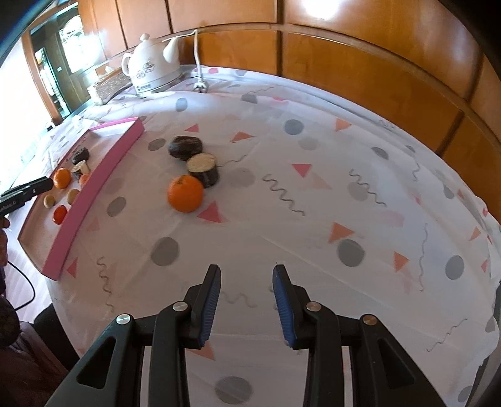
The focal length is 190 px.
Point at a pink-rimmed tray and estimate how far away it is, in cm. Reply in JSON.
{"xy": [112, 149], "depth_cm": 23.0}
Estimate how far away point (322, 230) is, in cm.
18.9
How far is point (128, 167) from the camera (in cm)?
24.5
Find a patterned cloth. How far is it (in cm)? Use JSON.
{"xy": [324, 190], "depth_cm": 21.6}
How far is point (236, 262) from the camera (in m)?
0.175
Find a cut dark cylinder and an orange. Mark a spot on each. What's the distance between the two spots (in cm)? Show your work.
Cut dark cylinder: pixel (202, 166), depth ~ 20.5 cm
Orange: pixel (185, 193), depth ~ 18.0 cm
Offset in the image plane ~ 3.5 cm
Depth offset = 20.5 - 18.0 = 2.5 cm
Total distance = sqrt(offset in the image plane**2 + depth offset**2) = sqrt(3.5**2 + 2.5**2) = 4.3 cm
